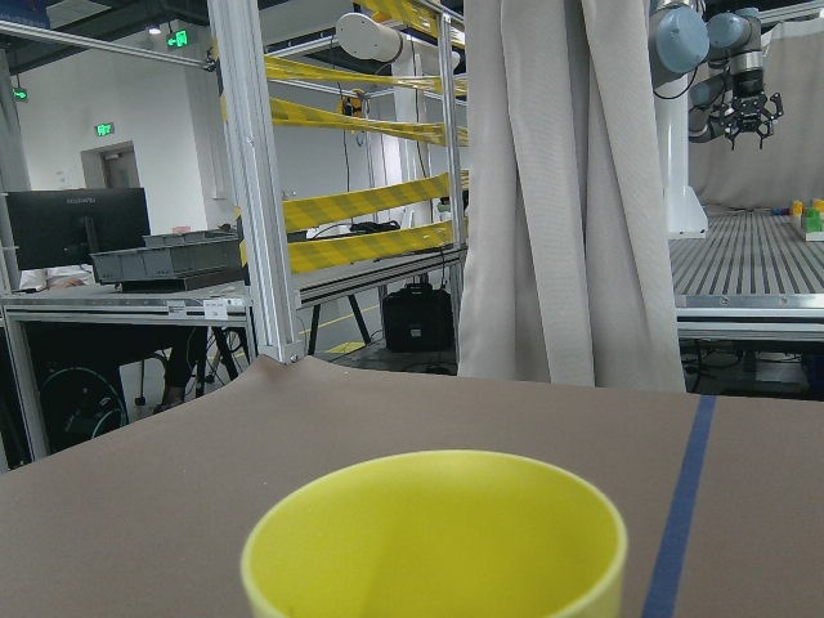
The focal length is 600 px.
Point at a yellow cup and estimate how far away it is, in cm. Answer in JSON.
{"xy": [430, 533], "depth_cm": 16.1}
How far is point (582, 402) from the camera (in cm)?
44.1
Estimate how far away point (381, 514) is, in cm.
15.7
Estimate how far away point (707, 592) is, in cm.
22.7
